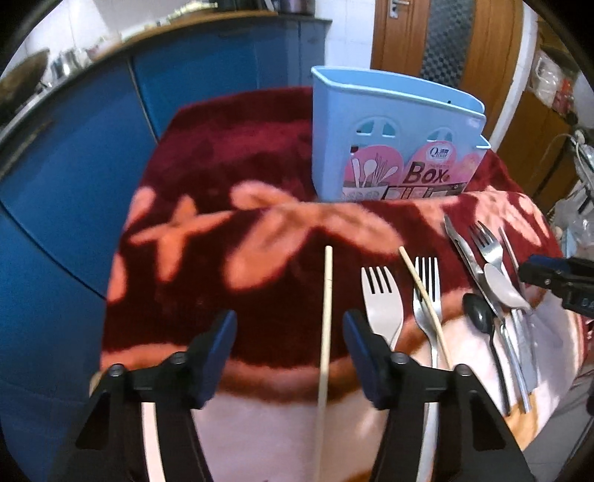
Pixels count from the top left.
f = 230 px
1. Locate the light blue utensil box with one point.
(394,148)
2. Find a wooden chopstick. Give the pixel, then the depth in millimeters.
(326,319), 137 mm
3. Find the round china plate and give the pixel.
no round china plate in this image
